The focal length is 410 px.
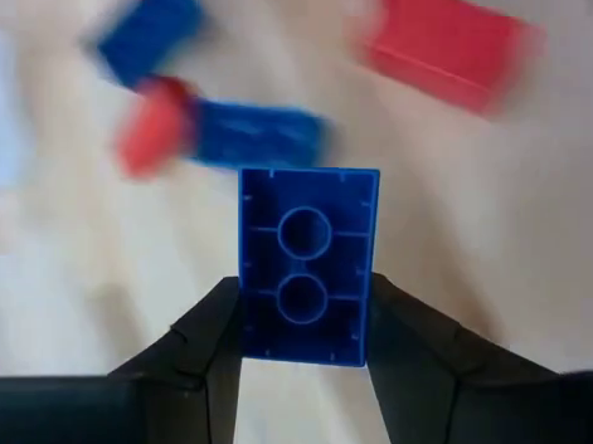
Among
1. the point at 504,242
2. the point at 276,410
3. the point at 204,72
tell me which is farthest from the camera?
the point at 204,72

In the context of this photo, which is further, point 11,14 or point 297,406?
point 11,14

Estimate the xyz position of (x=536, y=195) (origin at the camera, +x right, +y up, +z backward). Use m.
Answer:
(0.103, 0.011, -0.184)

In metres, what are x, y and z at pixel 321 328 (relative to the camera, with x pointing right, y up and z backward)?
(0.006, -0.025, -0.098)

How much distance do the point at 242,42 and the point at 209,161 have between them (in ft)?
0.254

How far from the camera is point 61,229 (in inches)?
10.01

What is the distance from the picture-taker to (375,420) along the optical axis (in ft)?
0.636

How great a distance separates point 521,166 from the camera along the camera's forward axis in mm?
187

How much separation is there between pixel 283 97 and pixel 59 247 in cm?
17.3

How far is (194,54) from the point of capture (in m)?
0.237

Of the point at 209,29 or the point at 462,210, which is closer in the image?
the point at 462,210

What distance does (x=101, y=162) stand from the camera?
9.82 inches

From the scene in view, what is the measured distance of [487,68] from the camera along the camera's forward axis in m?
0.165

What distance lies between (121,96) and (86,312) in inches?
5.45

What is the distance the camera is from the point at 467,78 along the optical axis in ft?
0.549

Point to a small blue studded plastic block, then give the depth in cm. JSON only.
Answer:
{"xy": [307, 266], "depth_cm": 9.5}

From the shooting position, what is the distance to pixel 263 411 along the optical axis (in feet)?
0.684

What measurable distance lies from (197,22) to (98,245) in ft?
0.474
